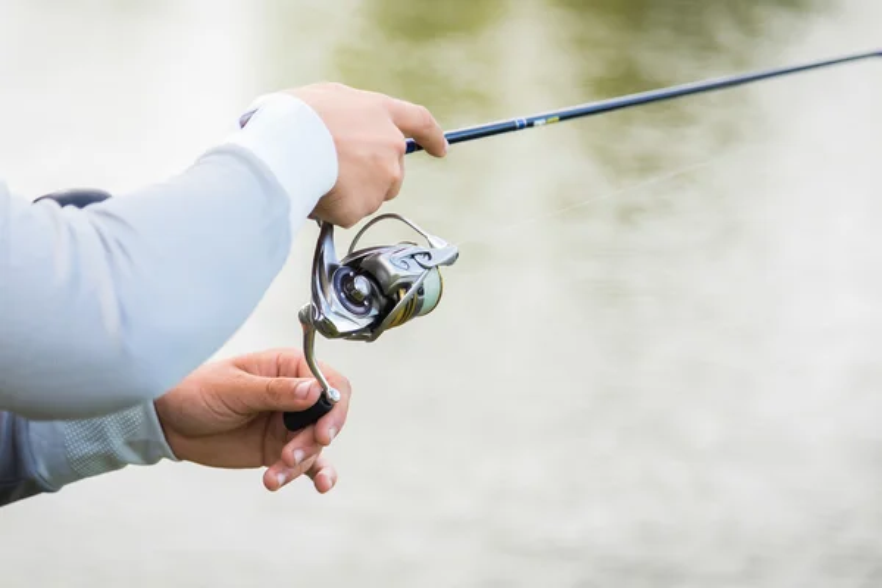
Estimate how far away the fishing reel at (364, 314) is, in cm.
180.9
